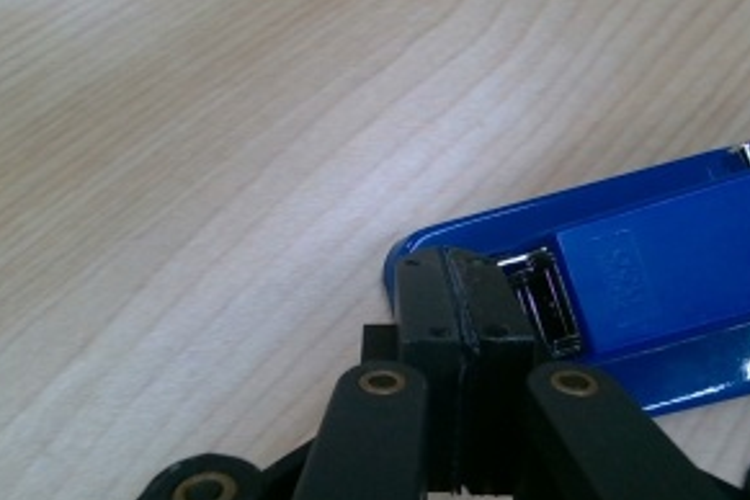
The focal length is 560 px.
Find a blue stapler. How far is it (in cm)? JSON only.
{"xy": [717, 274], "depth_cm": 10.9}
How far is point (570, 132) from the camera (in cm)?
14.2
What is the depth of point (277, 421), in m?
0.12
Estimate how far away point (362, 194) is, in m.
0.13
